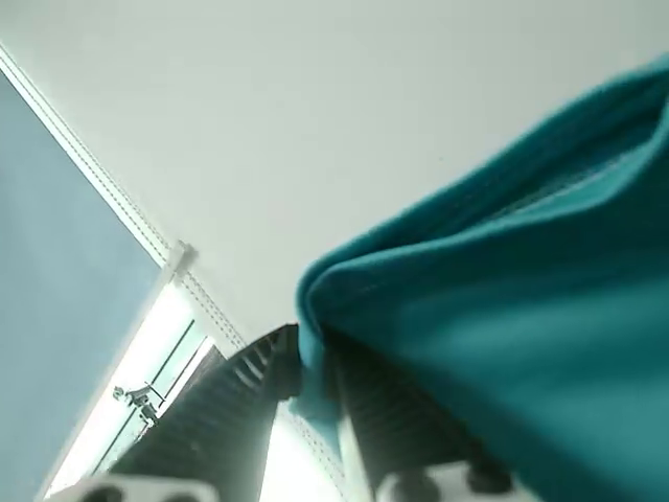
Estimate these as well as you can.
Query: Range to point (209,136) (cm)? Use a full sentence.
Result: The estimated depth of point (209,136) from the camera is 54.9 cm.
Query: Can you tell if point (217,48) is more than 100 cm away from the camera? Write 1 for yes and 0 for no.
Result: 0
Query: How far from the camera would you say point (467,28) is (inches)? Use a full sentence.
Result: Along the camera's viewing axis, point (467,28) is 16.1 in out.
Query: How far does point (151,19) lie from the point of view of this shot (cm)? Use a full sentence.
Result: The camera sees point (151,19) at a depth of 57.6 cm.
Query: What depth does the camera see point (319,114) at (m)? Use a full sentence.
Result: From the lens, point (319,114) is about 0.481 m away.
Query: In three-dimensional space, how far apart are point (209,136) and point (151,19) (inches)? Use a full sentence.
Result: Taking depth into account, point (209,136) and point (151,19) are 6.7 in apart.
